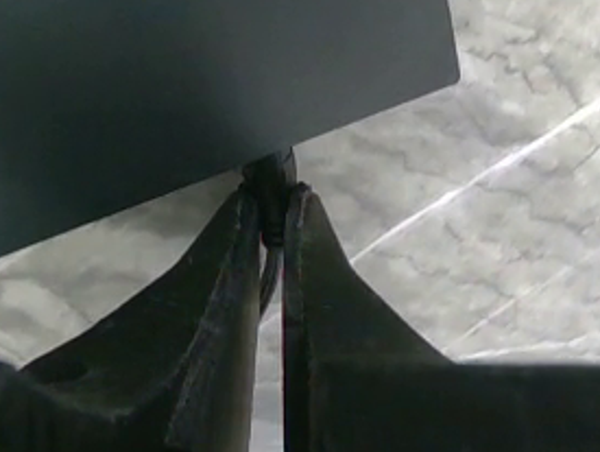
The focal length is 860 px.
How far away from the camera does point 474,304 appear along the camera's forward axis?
18.4 cm

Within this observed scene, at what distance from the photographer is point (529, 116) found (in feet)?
0.540

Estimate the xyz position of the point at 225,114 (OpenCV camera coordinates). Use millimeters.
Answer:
(-10, -16, 119)

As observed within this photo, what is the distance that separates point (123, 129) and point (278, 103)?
0.023m

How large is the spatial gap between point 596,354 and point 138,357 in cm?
15.1

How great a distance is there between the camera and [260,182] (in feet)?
0.463

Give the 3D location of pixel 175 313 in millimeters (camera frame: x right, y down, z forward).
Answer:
(-13, 9, 94)

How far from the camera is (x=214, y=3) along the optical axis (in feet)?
0.362

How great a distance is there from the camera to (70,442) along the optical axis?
1.71 inches

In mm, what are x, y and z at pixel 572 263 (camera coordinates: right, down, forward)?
(59, 8, 188)

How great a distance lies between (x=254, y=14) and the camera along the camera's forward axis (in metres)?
0.114

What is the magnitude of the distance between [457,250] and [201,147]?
0.073 meters

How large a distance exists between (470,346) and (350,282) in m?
0.093

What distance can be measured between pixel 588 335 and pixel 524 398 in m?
0.176

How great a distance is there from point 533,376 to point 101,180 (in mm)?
88

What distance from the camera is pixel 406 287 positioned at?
0.175 m

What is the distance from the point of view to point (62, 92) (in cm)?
10.7

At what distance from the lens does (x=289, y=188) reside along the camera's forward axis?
144 mm
